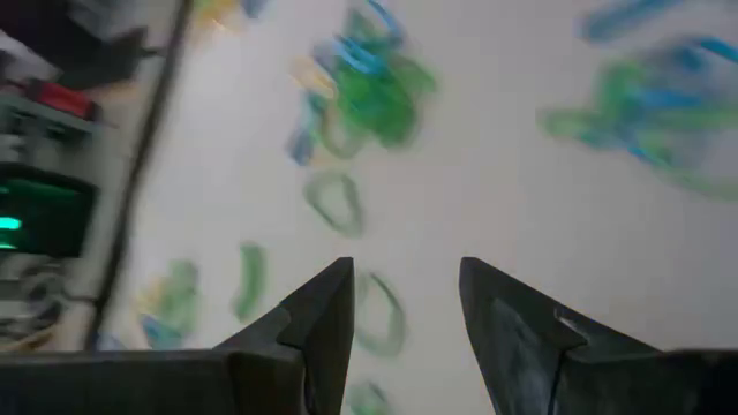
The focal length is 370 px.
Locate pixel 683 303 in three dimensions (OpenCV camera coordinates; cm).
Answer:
(17.6, 5.2, 20.9)

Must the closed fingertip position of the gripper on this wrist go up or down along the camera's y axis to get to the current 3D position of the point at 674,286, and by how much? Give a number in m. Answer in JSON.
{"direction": "down", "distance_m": 0.024}

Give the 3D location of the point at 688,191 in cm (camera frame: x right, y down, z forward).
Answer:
(18.7, -1.1, 21.8)

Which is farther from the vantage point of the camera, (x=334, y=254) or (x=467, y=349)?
(x=334, y=254)

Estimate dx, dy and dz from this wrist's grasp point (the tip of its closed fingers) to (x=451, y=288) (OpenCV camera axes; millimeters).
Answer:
(48, 38, 166)

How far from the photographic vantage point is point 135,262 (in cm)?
48.6

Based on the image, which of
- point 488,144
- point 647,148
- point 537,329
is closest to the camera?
point 537,329

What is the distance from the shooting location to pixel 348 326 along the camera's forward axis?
96 millimetres

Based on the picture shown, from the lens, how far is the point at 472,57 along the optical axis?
0.308 m

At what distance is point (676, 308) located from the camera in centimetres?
21.0

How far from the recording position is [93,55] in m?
2.788

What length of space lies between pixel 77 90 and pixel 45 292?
1492mm

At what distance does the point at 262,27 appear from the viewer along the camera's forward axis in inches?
18.02

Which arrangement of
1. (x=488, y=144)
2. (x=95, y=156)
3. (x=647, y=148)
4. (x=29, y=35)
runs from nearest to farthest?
1. (x=647, y=148)
2. (x=488, y=144)
3. (x=95, y=156)
4. (x=29, y=35)

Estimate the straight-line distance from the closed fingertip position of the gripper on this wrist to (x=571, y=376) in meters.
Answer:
0.058

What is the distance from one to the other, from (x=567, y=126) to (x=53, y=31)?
12.210ft

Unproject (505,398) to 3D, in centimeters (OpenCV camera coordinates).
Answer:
(2.8, 3.9, 7.8)

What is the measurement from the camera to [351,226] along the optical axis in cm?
33.1

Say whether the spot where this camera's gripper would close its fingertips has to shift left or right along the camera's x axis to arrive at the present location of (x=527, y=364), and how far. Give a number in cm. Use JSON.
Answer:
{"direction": "right", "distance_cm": 1.8}

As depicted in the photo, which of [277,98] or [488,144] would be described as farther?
[277,98]

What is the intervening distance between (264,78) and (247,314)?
10.41 inches

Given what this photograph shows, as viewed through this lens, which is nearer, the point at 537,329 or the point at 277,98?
the point at 537,329

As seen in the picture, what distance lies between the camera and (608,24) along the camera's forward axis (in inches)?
10.22

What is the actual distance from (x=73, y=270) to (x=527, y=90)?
9.724 ft

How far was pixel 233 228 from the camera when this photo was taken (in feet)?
1.331

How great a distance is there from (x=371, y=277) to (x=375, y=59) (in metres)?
0.203

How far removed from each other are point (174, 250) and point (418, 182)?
319 mm
